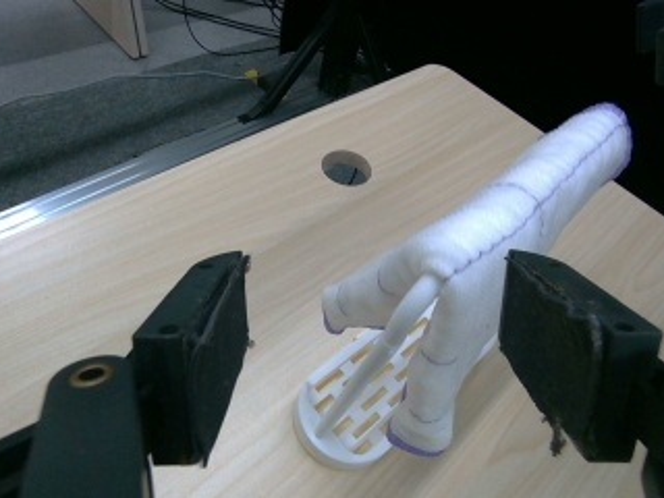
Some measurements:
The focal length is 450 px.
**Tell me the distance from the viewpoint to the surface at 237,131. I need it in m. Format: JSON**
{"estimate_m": 1.374}

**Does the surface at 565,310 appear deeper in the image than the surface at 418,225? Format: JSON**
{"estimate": false}

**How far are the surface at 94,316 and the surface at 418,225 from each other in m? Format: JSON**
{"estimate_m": 0.267}

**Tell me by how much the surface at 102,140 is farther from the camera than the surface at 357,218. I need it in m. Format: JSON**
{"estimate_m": 0.871}

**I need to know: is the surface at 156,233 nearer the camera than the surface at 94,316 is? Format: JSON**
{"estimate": false}

